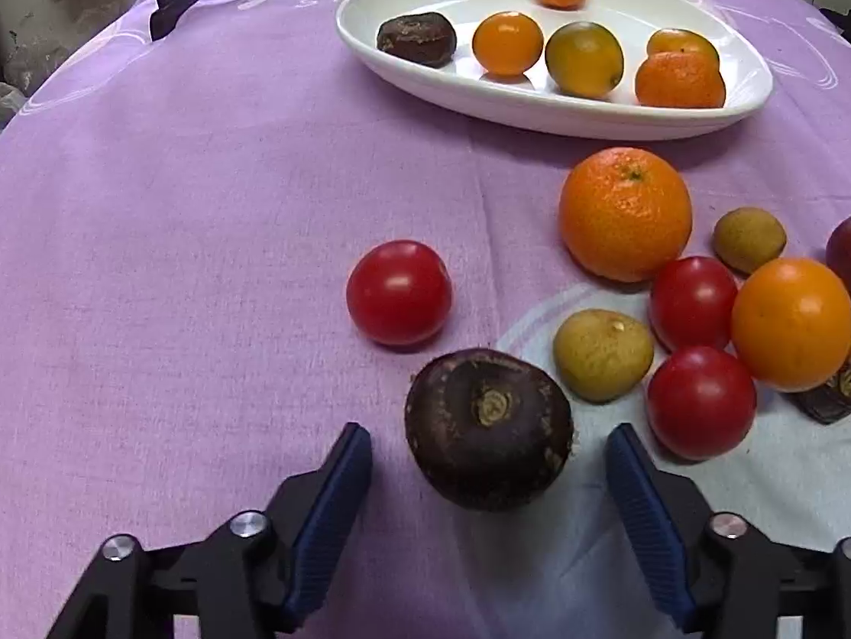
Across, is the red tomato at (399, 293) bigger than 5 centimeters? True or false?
false
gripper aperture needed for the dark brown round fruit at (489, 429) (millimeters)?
42 millimeters, roughly.
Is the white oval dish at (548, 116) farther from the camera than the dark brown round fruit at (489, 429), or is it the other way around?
The white oval dish is the farther one.
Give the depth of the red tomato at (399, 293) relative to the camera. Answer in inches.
Depth: 4.9 inches.
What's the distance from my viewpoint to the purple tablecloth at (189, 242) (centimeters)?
Estimated at 15.8 centimeters.
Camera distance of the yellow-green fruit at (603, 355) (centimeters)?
Roughly 11.9 centimeters.
